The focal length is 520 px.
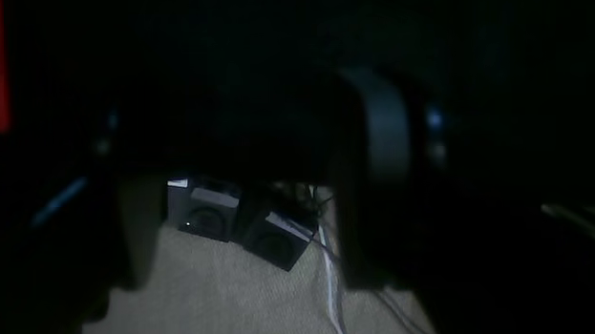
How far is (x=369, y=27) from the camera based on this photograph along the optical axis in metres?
0.148

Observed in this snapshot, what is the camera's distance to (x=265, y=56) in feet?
0.486

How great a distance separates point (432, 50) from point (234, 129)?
0.203 ft

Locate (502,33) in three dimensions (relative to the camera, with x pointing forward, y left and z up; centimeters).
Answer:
(15.2, -5.9, 3.9)

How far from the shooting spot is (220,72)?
0.148 meters

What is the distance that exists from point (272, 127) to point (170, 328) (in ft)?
2.552

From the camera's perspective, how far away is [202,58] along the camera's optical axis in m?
0.147

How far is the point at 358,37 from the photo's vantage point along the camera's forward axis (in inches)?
5.86

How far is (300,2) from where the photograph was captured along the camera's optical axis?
14.5cm

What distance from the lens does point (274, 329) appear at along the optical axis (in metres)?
0.861

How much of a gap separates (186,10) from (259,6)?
2.1 cm

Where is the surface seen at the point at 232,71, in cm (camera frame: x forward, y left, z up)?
(14.8, 1.9, 2.8)

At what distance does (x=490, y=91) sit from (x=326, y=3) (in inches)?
2.16

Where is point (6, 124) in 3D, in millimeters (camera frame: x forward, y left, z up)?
(145, 85, 12)

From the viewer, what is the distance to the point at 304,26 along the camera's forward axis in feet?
0.482

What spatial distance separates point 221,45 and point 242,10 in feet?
0.038

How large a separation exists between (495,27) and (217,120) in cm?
8.5

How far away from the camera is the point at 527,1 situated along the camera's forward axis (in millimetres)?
150
